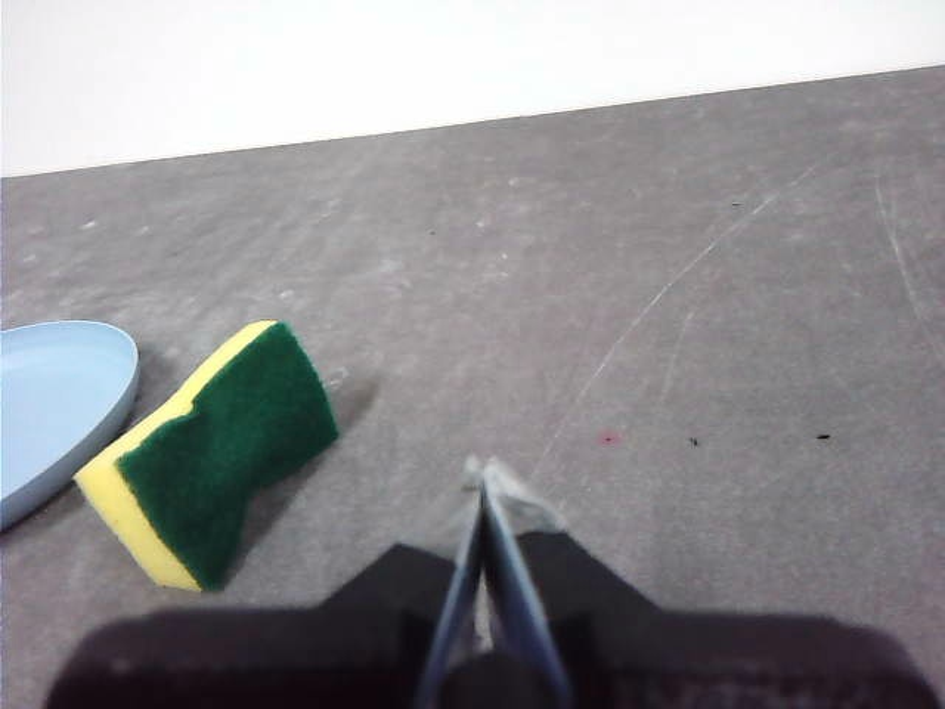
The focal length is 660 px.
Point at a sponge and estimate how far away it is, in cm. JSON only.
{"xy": [172, 486], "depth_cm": 24.5}
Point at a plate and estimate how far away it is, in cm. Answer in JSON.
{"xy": [70, 370], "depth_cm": 41.1}
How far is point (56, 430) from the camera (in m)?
0.363
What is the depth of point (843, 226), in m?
0.426
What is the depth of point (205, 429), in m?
0.262
